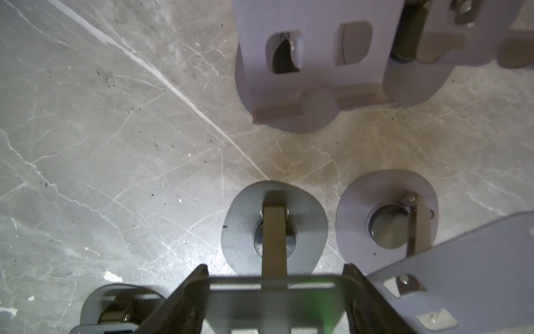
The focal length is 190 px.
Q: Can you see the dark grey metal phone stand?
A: Yes
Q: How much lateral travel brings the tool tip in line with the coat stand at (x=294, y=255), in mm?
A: No coat stand visible
